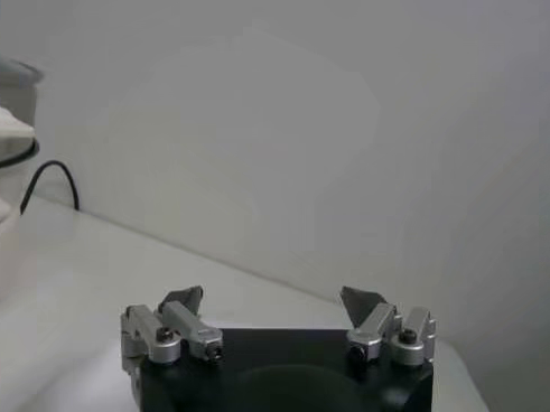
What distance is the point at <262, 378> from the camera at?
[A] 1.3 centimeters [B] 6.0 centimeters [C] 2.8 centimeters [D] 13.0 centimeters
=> [D]
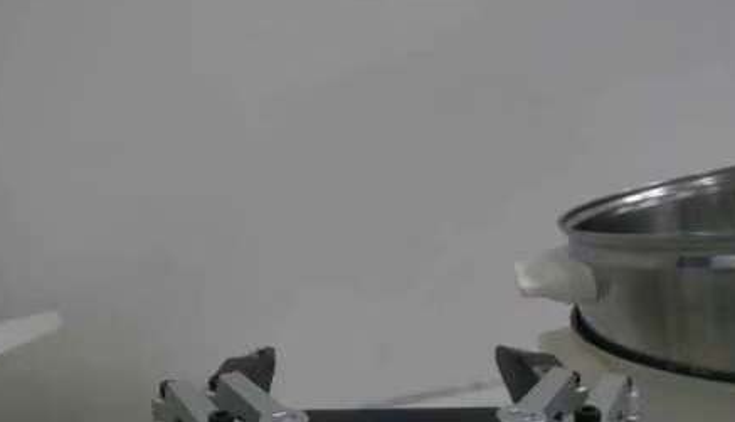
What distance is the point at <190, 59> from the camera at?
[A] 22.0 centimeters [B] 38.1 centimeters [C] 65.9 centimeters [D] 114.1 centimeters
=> [C]
